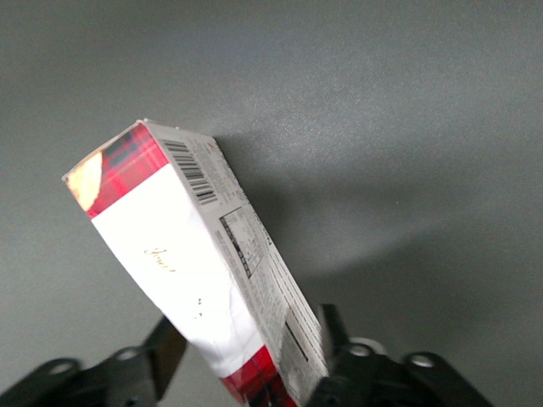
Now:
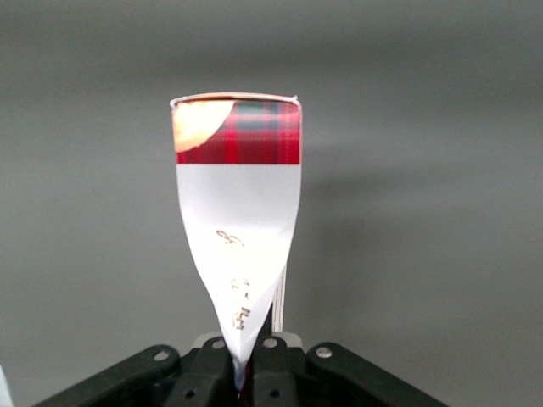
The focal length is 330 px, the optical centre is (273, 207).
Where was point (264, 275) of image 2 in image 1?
moved
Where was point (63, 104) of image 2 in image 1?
[25, 132]
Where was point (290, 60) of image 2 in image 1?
out of view
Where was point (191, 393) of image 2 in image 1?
on the gripper
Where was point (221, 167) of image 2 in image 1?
moved
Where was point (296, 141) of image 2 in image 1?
moved
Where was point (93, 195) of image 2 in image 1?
[111, 276]
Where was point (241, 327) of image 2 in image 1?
moved
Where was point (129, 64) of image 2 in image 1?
[107, 15]
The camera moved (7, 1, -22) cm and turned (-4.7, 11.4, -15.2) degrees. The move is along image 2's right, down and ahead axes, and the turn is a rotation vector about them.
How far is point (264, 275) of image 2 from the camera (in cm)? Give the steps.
Match in image 1: it moved, so can't triangulate
Depth ≈ 11.5 cm
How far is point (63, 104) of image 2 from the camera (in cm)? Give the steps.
Match in image 1: (25, 132)
Lens distortion: small
With the camera's turn undone = (25, 132) rotated by (4.7, -11.4, 15.2) degrees = (-67, -3)
Parallax in x = -67 − 63 = -130 px
Pixels from centre = -67 − 273 = -340 px
Depth = (focal length × move right − pixels from centre × move ahead) / parallax = (330 × 7 − (-340) × (-22)) / (-130) = (2310 − 7480) / (-130) = -5170 / (-130) = 39.8 cm
